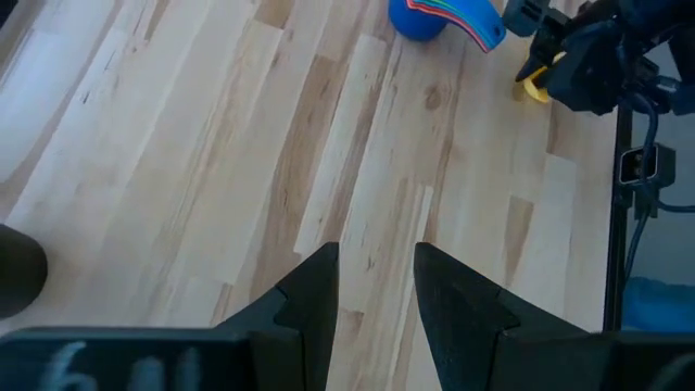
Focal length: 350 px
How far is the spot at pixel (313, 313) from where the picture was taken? 2.5 inches
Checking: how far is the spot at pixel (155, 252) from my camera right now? 13.6 inches
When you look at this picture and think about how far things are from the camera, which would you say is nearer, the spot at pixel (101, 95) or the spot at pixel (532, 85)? the spot at pixel (101, 95)
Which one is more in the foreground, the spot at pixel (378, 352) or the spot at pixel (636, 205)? the spot at pixel (378, 352)
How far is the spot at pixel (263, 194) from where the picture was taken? 14.8 inches
